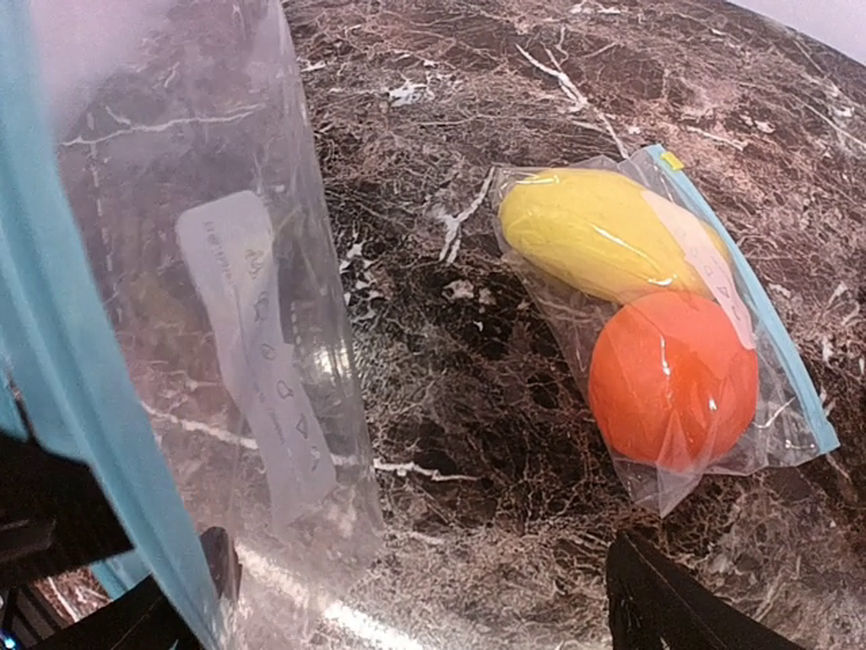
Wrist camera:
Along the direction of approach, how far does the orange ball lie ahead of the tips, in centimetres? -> 6.5 centimeters
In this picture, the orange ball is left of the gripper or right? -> right
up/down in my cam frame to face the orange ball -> up
